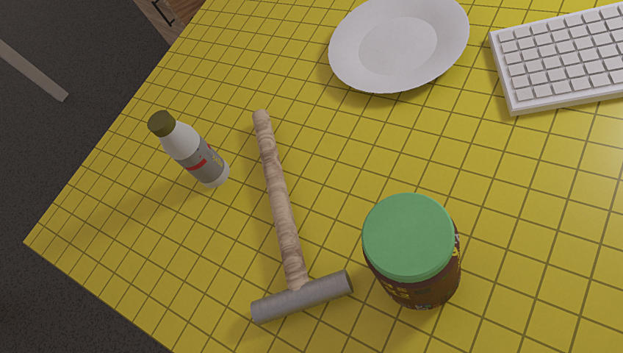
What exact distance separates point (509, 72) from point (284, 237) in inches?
13.09

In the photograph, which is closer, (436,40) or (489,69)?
(489,69)

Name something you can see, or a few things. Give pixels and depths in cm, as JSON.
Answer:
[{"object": "jar", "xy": [413, 250], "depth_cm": 33.2}, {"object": "plate", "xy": [397, 43], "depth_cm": 59.0}, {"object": "bottle", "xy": [189, 149], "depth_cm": 50.3}, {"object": "hammer", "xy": [289, 243], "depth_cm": 47.0}]

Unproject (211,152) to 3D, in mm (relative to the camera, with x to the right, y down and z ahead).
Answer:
(-130, -31, 542)

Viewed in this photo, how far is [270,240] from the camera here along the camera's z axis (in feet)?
1.668

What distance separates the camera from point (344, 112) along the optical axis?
566 mm

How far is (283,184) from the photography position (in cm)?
51.8

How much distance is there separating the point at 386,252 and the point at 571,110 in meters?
0.296

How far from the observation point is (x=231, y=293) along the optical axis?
0.491m

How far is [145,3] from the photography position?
1867 mm

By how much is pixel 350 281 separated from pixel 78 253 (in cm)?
40.9

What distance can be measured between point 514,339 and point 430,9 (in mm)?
443

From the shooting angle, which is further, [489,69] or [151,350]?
[151,350]

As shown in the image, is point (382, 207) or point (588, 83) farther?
point (588, 83)

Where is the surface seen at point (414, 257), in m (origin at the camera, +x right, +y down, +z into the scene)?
(0.082, 0.064, 0.329)

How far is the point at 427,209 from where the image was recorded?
1.130 feet

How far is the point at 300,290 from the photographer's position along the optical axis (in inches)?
17.25

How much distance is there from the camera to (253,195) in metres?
0.548
